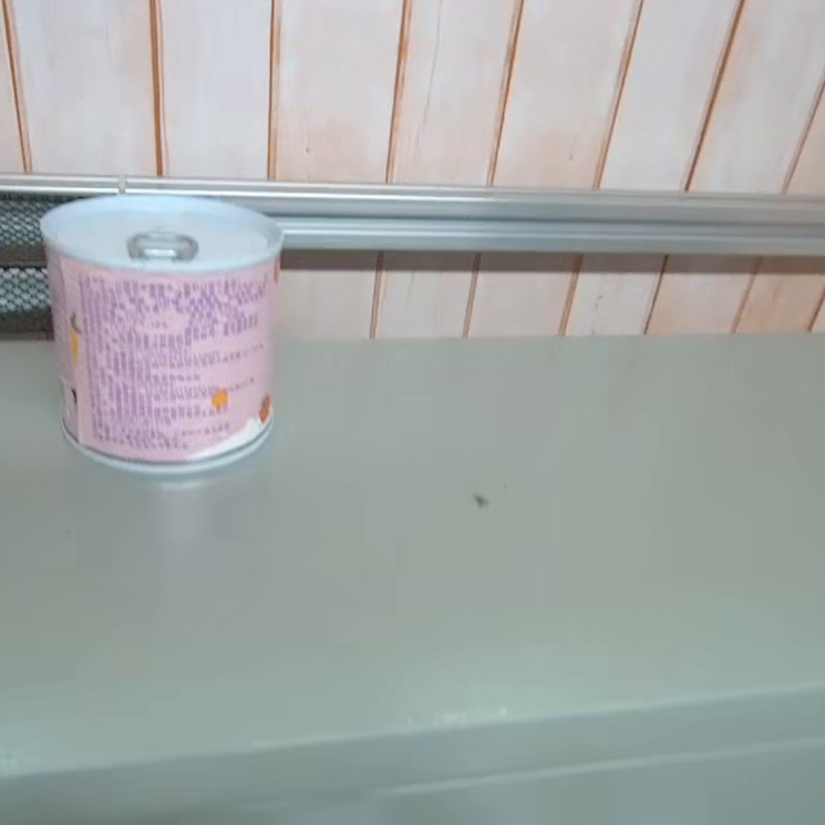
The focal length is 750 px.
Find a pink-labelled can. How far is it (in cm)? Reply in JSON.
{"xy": [165, 269], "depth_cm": 20.3}
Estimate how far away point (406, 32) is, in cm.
42.2
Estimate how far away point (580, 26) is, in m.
0.436
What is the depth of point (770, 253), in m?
0.486
